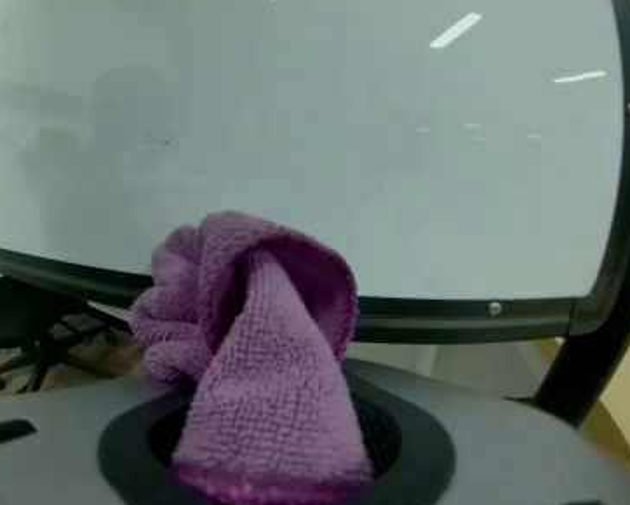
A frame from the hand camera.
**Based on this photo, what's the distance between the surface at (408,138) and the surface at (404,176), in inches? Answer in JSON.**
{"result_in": 1.4}

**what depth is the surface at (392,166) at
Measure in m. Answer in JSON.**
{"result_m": 0.226}

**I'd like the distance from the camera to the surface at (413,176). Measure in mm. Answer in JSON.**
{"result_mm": 227}

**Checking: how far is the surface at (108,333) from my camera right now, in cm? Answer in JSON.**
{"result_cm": 108.6}

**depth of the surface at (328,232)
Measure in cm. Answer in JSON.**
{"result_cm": 24.3}

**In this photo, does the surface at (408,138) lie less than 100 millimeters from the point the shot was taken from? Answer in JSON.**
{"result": false}

